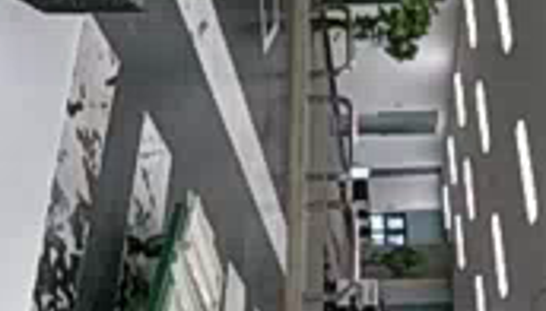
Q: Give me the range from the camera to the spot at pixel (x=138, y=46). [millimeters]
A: 3245 mm.
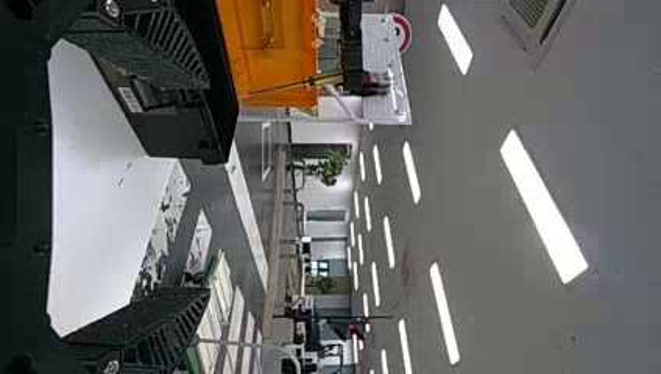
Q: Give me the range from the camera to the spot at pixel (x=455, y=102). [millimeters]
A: 4265 mm.
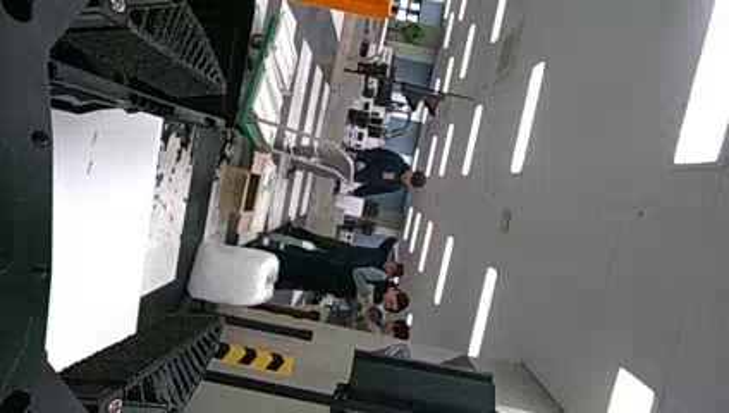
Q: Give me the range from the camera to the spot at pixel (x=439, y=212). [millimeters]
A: 8440 mm.
